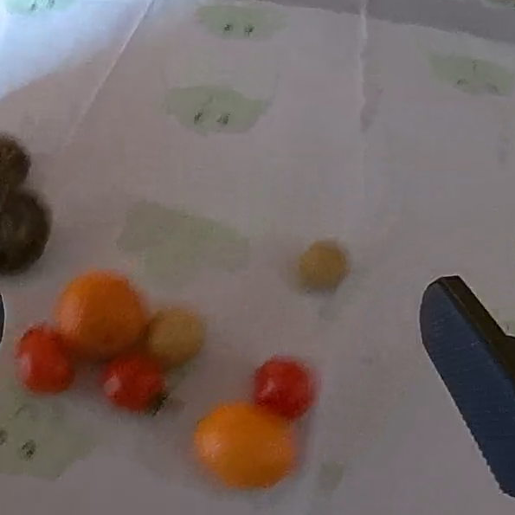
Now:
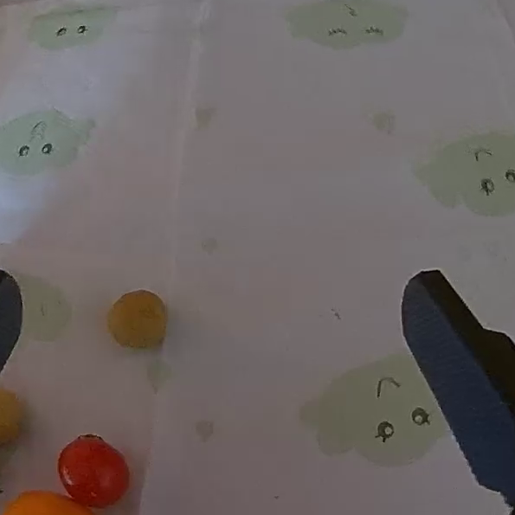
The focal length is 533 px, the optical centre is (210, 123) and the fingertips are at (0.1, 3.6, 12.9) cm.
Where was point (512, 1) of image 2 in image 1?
out of view
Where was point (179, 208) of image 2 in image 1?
[348, 184]
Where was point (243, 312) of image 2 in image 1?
[403, 271]
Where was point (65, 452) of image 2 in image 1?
[264, 367]
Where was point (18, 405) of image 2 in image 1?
[200, 326]
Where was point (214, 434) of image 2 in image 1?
[378, 368]
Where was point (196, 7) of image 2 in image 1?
[356, 35]
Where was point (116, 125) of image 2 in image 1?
[289, 111]
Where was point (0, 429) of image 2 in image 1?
[185, 347]
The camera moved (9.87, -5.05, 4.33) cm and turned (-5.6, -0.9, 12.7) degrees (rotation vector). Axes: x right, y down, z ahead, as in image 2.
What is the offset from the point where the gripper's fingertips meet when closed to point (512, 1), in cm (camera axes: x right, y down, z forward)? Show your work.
Same point in image 1: out of view, so can't triangulate
Depth by eye ≈ 28.8 cm
Right of the camera ≈ 18.8 cm
Down from the camera ≈ -7.6 cm
From the fingertips = (right, down, depth) − fingertips = (18.8, -7.6, 28.8) − (0.1, 3.6, 12.9) = (18.7, -11.2, 15.9) cm
Is that point where the fingertips would close? no
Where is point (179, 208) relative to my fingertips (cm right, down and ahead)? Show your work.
Same point in image 1: (348, 184)
Lens distortion: small
Corrected for the turn = (348, 184) rotated by (5.6, 0.9, -12.7) degrees = (361, 100)
Parallax in x = 361 − 179 = 182 px
Pixels from centre = 361 − 210 = 151 px
Depth = (focal length × move right − pixels from centre × move ahead) / parallax = (533 × 9.87 − 151 × 4.33) / 182 = (5260.71 − 653.83) / 182 = 4606.88 / 182 = 25.3 cm
Right of the camera = (x − centre x) × depth / focal length = (179 − 210) × 25.3 / 533 = -1.5 cm
Down from the camera = (y − centre y) × depth / focal length = (208 − 123) × 25.3 / 533 = 4.0 cm
From the fingertips = (right, down, depth) − fingertips = (-1.5, 4.0, 25.3) − (0.1, 3.6, 12.9) = (-1.6, 0.4, 12.4) cm
Is that point where the fingertips would close? no
